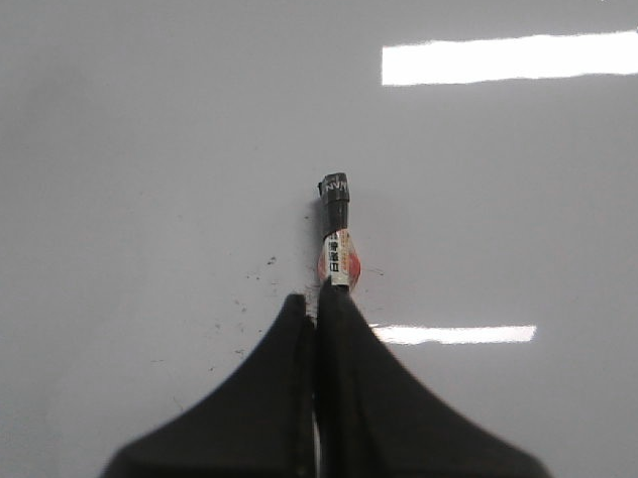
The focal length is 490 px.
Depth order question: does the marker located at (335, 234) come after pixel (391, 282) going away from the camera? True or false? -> false
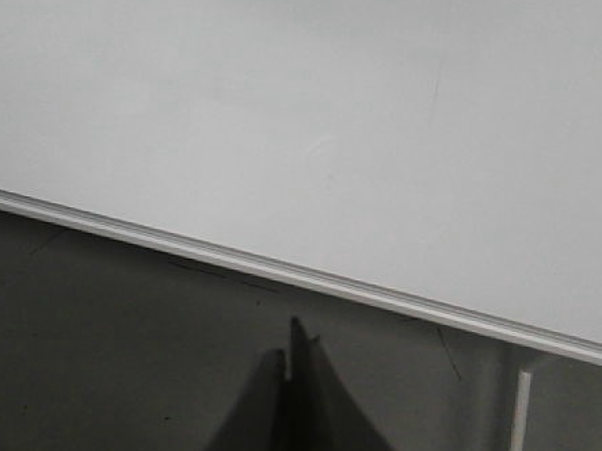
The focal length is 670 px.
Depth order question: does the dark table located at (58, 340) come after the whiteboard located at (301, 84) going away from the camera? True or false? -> true
